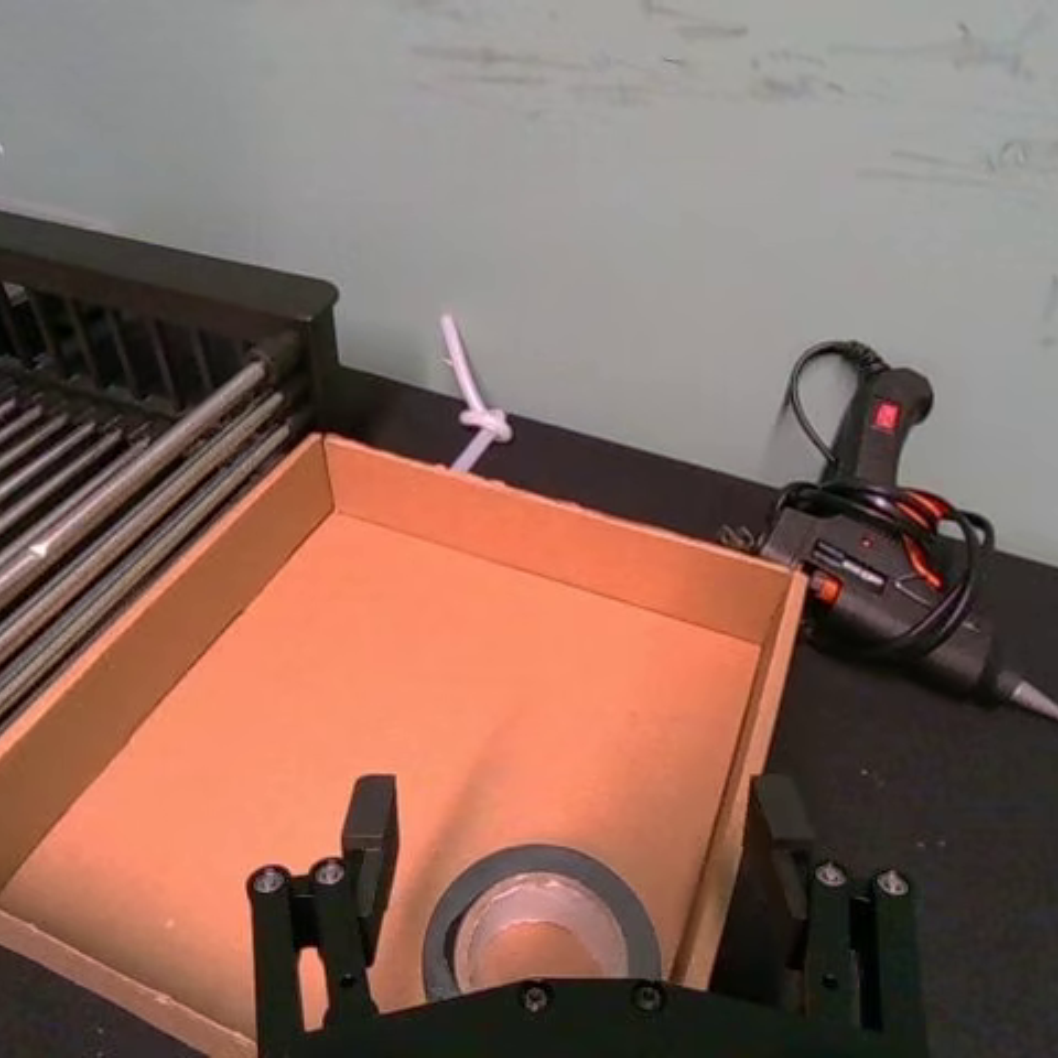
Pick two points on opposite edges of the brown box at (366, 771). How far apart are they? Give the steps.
Physical size ≈ 20.1 cm
Edge pixels: (53, 684), (732, 874)
Size in the image = √((732 - 53)² + (874 - 684)²) = 705 px
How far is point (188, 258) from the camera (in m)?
0.365
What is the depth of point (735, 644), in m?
0.330
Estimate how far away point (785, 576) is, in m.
0.311
